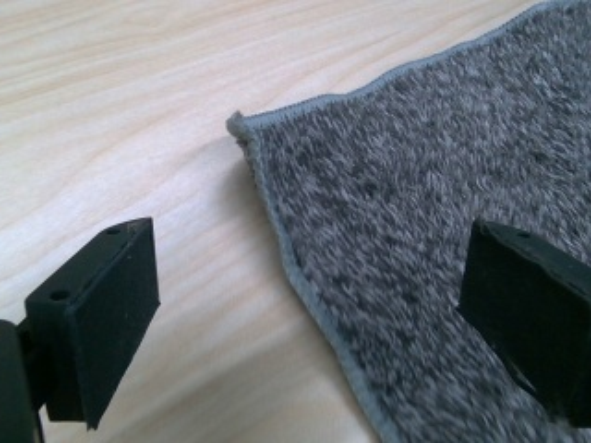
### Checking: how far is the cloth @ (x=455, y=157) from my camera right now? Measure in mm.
about 173 mm

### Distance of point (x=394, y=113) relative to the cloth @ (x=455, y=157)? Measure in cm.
about 3.2 cm

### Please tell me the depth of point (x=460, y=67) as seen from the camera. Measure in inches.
about 7.8 in

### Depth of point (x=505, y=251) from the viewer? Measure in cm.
about 8.4 cm

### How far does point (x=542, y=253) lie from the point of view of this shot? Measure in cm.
about 8.0 cm

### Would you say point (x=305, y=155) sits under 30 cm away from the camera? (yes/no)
yes

